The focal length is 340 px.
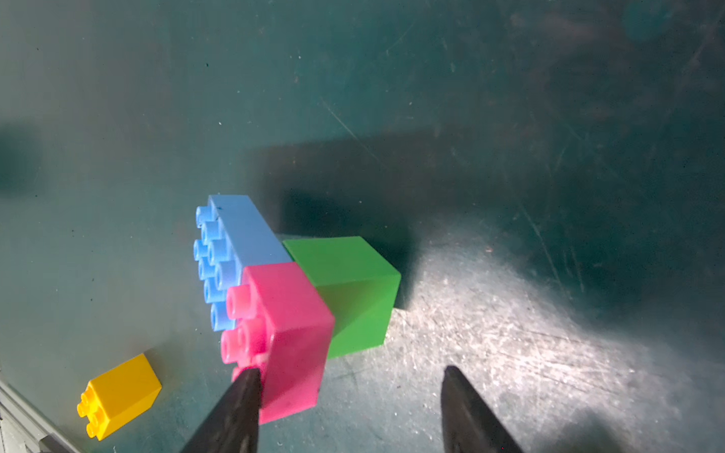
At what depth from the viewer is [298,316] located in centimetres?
9.5

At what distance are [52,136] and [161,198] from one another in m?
0.18

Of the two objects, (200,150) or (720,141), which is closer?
(720,141)

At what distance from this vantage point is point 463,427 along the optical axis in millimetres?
82

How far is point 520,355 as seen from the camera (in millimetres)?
137

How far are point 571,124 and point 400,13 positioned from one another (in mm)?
75

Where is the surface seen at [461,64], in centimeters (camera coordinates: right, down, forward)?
(3.7, -5.7, 12.7)

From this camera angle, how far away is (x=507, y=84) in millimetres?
121

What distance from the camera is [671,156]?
4.16 inches

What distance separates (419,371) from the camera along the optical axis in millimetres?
159

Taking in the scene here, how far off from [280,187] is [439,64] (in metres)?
0.10

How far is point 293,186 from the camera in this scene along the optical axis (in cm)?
17.4

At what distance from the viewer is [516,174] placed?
0.13m

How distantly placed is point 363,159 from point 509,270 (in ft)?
0.24

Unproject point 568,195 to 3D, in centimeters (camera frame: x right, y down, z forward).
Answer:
(6.9, -1.0, 12.0)

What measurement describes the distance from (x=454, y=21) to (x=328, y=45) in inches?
2.24

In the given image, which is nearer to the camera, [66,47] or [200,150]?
[200,150]

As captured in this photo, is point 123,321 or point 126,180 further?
point 123,321

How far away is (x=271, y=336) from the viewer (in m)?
0.09

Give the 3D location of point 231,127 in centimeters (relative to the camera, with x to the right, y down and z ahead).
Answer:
(-7.6, -5.4, 18.8)

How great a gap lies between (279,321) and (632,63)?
12.6cm

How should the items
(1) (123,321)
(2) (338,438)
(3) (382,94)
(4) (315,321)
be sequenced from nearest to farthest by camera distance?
(4) (315,321) → (3) (382,94) → (2) (338,438) → (1) (123,321)

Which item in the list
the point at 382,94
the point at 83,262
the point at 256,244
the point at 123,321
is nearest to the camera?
the point at 256,244
